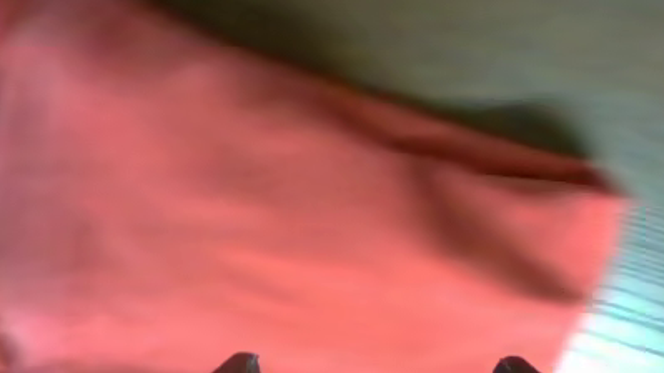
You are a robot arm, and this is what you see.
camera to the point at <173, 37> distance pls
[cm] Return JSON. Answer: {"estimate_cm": 16.4}
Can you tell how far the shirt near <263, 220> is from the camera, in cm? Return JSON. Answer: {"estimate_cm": 17.7}
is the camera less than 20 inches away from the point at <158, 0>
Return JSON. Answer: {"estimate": true}
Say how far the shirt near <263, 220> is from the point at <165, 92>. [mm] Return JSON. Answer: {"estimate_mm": 49}
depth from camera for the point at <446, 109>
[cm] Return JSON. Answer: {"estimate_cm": 17.4}
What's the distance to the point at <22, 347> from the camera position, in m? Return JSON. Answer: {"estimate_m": 0.198}
